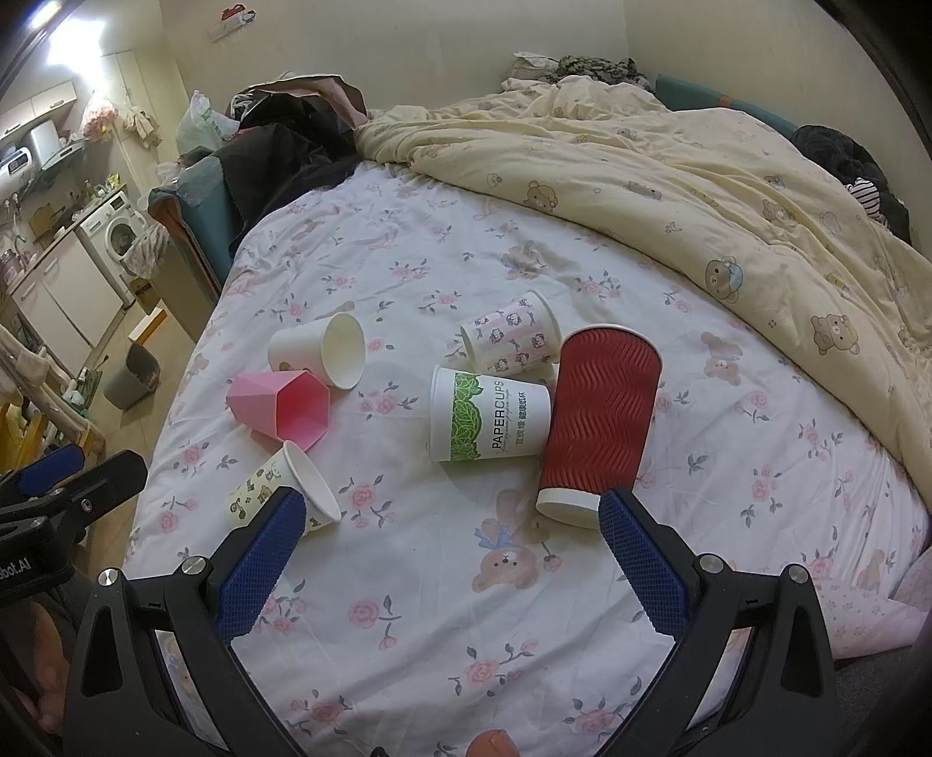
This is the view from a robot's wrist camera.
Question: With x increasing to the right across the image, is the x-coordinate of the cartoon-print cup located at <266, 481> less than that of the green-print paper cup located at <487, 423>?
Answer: yes

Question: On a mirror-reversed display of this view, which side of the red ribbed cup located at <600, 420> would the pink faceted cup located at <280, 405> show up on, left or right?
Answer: right

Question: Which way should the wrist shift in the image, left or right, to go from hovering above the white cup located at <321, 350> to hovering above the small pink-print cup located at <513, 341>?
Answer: right

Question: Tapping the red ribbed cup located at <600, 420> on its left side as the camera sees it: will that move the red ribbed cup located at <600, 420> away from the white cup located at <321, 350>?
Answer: yes

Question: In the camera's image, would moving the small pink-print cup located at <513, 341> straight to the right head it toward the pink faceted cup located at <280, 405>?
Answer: no

